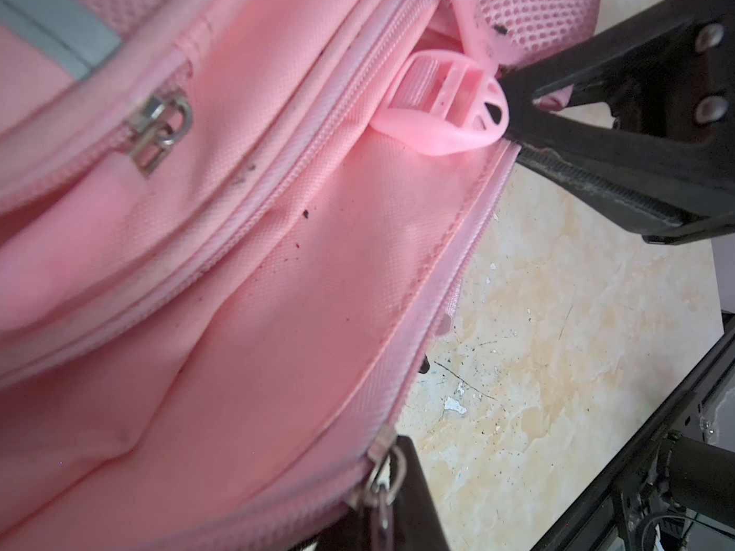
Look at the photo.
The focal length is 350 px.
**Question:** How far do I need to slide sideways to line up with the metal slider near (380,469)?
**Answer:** Right by 0.1 cm.

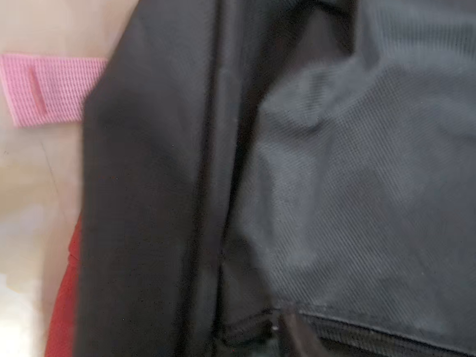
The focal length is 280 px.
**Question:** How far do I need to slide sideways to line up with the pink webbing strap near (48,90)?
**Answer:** Left by 7.1 cm.

